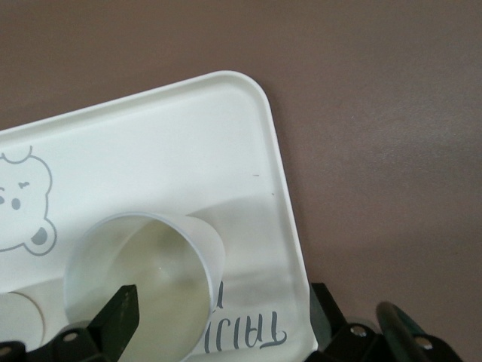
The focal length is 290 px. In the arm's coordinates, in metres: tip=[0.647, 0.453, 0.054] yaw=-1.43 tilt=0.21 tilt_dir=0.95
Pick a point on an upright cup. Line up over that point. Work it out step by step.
Upright cup: pixel (143, 275)
Going straight down, the gripper lands at: (238, 265)
Gap right in the image: about -0.066 m
Gap up in the image: about -0.006 m
Image right, in the arm's axes = (cos(yaw), sin(yaw)) = (cos(-1.43), sin(-1.43)) = (0.140, -0.990)
Image up, in the arm's axes = (-sin(yaw), cos(yaw)) = (0.990, 0.140)
Move = gap right * image right + gap up * image up = -0.066 * (0.140, -0.990) + (-0.006) * (0.990, 0.140) = (-0.015, 0.065) m
Goal = tip + move = (0.647, 0.453) + (-0.015, 0.065) = (0.632, 0.518) m
Distance to move = sqrt((-0.015)^2 + 0.065^2) = 0.067 m
Lined up already (within 0.02 m)? 0.067 >= 0.02, so no
